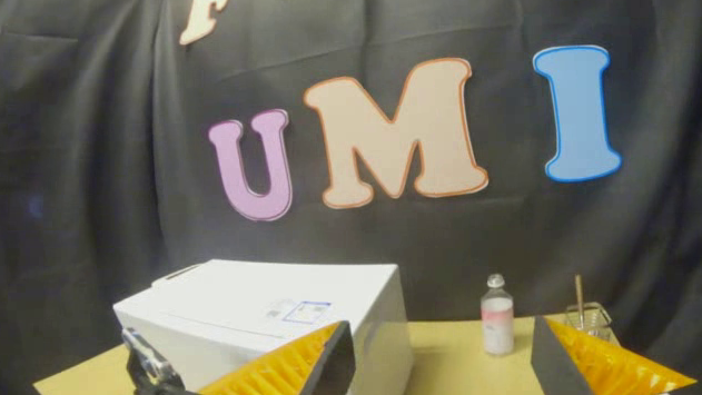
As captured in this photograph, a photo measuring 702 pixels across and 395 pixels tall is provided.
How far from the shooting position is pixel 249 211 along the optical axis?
0.933 metres

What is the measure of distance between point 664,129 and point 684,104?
80mm

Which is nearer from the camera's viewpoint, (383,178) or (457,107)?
(457,107)

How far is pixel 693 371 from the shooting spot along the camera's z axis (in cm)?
50.9

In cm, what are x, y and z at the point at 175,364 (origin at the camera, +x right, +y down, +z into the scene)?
(-31.1, 30.8, 47.7)

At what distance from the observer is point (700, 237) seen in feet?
1.575

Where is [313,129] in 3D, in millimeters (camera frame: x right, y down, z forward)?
(-90, -171, 793)

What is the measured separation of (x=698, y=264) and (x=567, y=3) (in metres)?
0.728

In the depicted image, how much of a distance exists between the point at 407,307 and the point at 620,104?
0.686 m

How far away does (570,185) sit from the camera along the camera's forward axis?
1.910ft

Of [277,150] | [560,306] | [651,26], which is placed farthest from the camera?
[277,150]

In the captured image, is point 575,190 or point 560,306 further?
point 560,306

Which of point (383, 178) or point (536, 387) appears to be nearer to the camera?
point (536, 387)

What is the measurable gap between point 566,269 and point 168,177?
1175mm

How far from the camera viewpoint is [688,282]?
0.518 m

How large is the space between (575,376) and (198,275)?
692mm

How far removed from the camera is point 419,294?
2.538 feet

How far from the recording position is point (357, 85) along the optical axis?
0.726 metres

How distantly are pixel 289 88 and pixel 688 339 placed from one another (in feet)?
4.089

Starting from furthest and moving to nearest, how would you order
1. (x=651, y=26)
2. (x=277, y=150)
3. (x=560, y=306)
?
(x=277, y=150), (x=560, y=306), (x=651, y=26)

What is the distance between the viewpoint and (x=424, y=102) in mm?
670

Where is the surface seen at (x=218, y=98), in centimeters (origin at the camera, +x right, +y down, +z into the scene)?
(-38.9, -30.3, 92.8)

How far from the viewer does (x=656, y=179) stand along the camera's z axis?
49.5cm
